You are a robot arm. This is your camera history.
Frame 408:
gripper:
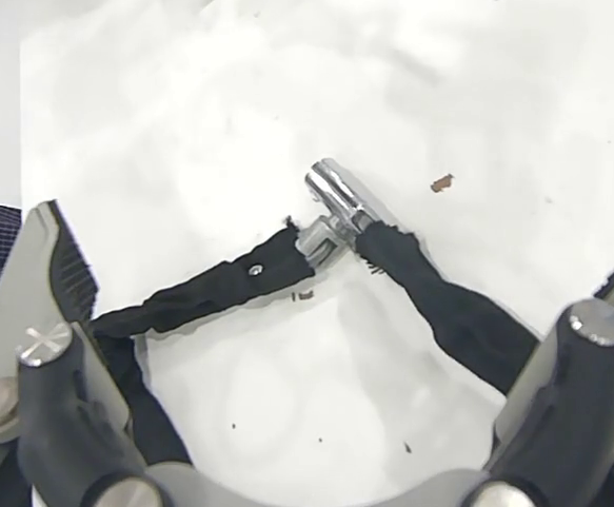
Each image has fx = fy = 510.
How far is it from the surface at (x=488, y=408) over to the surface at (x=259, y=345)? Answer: 10.8cm
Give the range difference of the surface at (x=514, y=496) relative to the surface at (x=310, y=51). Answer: -21.0cm
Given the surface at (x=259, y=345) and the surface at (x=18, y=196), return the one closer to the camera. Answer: the surface at (x=259, y=345)
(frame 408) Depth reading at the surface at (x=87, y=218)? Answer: 34.9cm
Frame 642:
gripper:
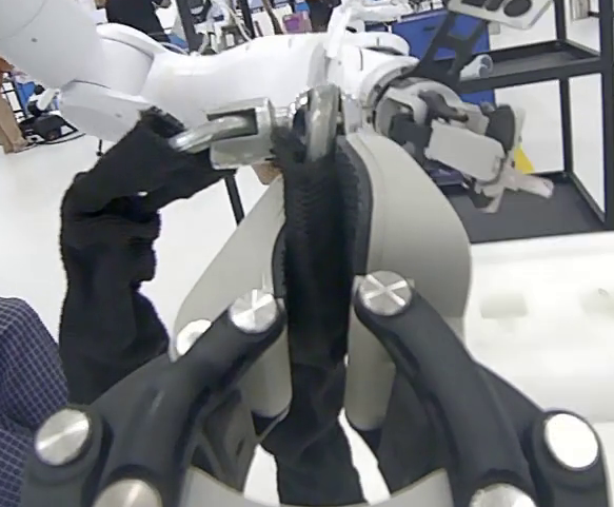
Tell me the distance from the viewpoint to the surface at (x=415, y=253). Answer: 9.0cm
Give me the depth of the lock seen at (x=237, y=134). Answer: 12.2cm
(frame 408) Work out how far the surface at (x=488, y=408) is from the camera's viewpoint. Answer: 18.9cm
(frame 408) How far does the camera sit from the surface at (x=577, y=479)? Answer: 6.5cm
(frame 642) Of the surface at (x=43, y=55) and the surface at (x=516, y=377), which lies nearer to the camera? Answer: the surface at (x=516, y=377)
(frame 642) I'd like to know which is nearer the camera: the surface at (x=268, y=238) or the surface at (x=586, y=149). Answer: the surface at (x=268, y=238)
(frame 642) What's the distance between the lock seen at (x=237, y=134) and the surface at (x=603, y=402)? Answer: 37.5cm
